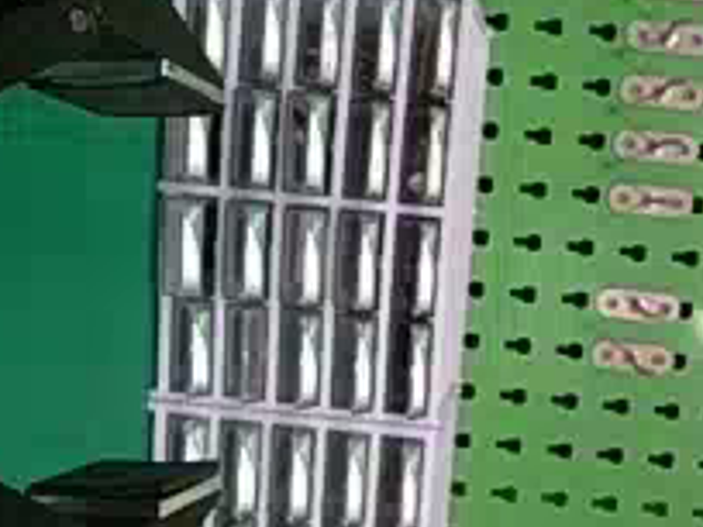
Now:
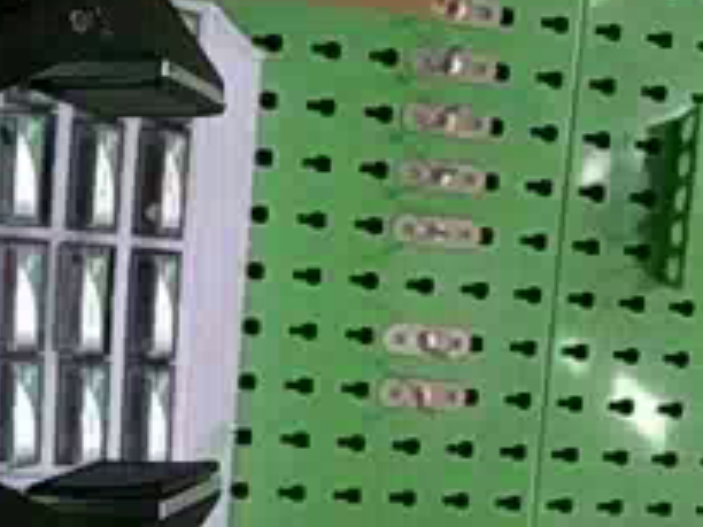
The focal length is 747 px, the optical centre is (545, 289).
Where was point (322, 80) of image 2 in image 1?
[544, 56]
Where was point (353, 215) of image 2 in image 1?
[571, 185]
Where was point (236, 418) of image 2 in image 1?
[461, 374]
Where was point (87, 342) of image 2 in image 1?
[362, 299]
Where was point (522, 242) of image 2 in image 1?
out of view
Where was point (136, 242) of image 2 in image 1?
[401, 210]
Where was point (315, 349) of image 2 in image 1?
[533, 311]
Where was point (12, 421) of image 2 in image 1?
[298, 369]
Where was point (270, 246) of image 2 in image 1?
[494, 214]
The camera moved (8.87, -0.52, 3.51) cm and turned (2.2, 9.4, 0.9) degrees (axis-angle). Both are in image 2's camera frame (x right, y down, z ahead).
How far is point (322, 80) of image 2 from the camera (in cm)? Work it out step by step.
In image 1: (544, 56)
Lens distortion: small
Without the rotation = (544, 56) rotated by (-2.2, -9.4, -0.9) degrees = (418, 85)
Shift in x = 418 - 322 = 96 px
Pixels from centre = 418 - 545 = -127 px
Depth = (focal length · move right - pixels from centre · move ahead) / shift = (747 · 8.87 - (-127) · 3.51) / 96 = (6625.89 - (-445.77)) / 96 = 7071.66 / 96 = 73.7 cm
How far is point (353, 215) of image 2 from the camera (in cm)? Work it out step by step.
In image 1: (571, 185)
Lens distortion: small
Without the rotation = (571, 185) rotated by (-2.2, -9.4, -0.9) degrees = (447, 214)
Shift in x = 447 - 353 = 94 px
Pixels from centre = 447 - 545 = -98 px
Depth = (focal length · move right - pixels from centre · move ahead) / shift = (747 · 8.87 - (-98) · 3.51) / 94 = (6625.89 - (-343.98)) / 94 = 6969.87 / 94 = 74.1 cm
